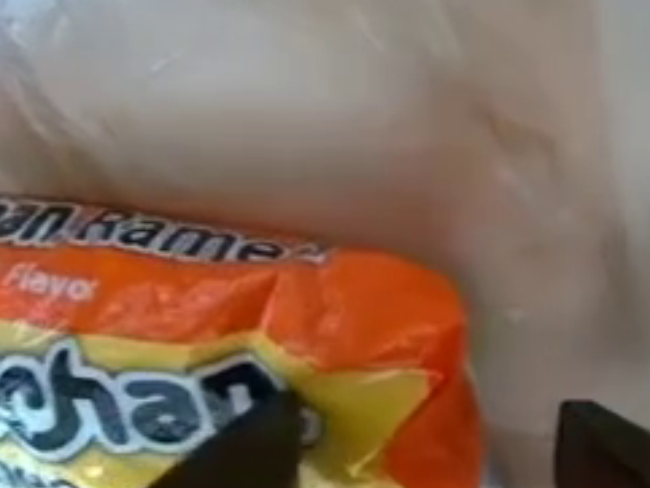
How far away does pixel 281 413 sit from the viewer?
3.79 inches

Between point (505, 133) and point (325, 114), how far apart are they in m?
0.020

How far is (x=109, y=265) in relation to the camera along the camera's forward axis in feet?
0.352

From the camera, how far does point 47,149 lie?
122 millimetres

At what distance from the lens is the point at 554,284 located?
0.338 ft

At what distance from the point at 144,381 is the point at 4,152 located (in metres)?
0.044

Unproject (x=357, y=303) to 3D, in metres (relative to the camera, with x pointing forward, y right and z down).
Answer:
(0.096, 0.004, 0.007)

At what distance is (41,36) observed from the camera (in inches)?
4.11

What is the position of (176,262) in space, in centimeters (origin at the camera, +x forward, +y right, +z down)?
(10.5, -1.8, 0.2)

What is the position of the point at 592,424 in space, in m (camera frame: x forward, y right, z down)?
(0.095, 0.029, 0.020)

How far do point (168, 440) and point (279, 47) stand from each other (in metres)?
0.048

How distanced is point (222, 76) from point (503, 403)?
0.062 metres

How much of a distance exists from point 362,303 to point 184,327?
0.021m

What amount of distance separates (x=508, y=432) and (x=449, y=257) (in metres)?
0.039

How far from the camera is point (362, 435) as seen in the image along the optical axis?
0.100 meters

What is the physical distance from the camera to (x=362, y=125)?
95 mm

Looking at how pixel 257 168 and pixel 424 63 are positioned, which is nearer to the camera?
pixel 424 63

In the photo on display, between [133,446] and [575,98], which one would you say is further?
[133,446]

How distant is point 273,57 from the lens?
0.306 ft

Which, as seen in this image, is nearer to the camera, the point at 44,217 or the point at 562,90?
the point at 562,90

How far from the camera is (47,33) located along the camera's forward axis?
104mm
